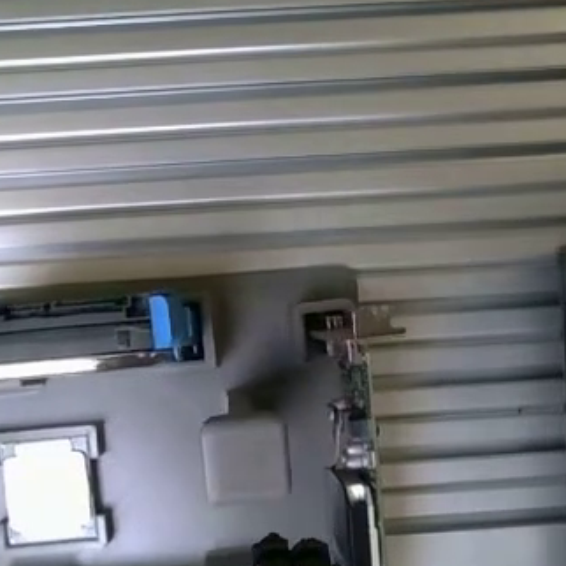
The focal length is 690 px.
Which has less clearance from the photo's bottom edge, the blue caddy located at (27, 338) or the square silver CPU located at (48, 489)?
The square silver CPU.
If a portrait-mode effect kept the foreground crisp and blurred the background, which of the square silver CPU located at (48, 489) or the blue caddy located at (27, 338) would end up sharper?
The blue caddy.
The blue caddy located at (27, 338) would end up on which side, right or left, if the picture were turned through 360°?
Left.
